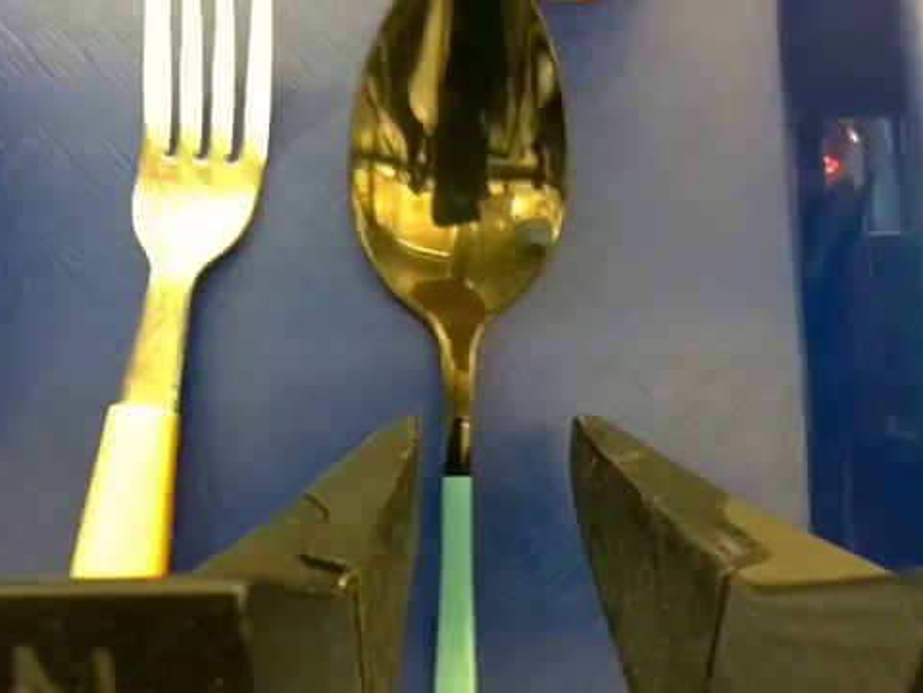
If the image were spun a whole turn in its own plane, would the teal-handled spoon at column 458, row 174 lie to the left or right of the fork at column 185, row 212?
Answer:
right
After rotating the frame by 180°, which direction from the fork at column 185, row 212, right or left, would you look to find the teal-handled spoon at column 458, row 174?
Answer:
left
